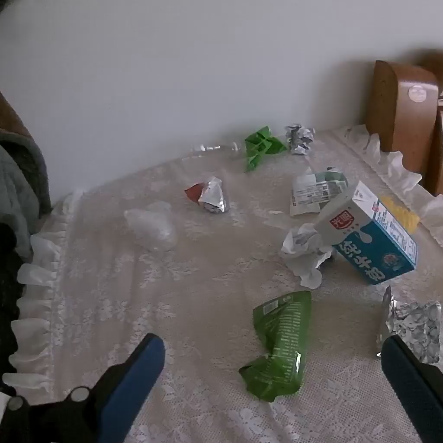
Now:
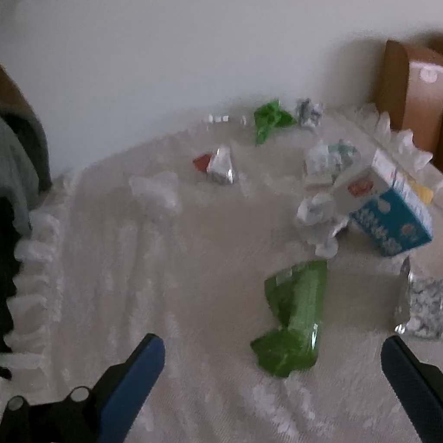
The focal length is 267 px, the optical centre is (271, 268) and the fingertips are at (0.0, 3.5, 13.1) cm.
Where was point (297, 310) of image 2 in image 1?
[281, 339]
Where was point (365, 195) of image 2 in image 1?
[347, 228]
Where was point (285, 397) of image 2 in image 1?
[271, 419]
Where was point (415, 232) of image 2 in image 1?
[397, 261]
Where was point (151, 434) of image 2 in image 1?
out of view
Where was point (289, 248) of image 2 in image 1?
[276, 278]
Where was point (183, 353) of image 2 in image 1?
[177, 378]
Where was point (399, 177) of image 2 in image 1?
[381, 208]
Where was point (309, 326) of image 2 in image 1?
[293, 354]
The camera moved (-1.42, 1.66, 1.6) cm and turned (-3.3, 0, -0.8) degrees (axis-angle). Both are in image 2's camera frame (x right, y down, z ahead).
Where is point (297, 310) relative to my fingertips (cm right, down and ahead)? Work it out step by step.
In image 1: (281, 339)
Lens distortion: small
Without the rotation = (281, 339) rotated by (3.3, 0, 0.8) degrees = (280, 323)
Disparity in x = 280 − 297 = -17 px
Pixels from centre = 280 − 271 = 9 px
Depth = (focal length × move right − pixels from centre × move ahead) / disparity = (267 × (-1.42) − 9 × 1.6) / (-17) = (-379.14 − 14.4) / (-17) = -393.54 / (-17) = 23.1 cm
Right of the camera = (x − centre x) × depth / focal length = (297 − 271) × 23.1 / 267 = 2.2 cm
Down from the camera = (y − centre y) × depth / focal length = (310 − 268) × 23.1 / 267 = 3.6 cm
From the fingertips = (right, down, depth) − fingertips = (2.2, 3.6, 23.1) − (0.0, 3.5, 13.1) = (2.2, 0.1, 10.0) cm
Between the fingers? no
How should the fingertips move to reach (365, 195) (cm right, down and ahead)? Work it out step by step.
In image 1: (347, 228)
Lens distortion: too large to triangulate
Depth by eye ≈ 24.2 cm
Right of the camera ≈ 9.1 cm
Down from the camera ≈ -7.1 cm
From the fingertips = (right, down, depth) − fingertips = (9.1, -7.1, 24.2) − (0.0, 3.5, 13.1) = (9.1, -10.6, 11.1) cm
Between the fingers? no
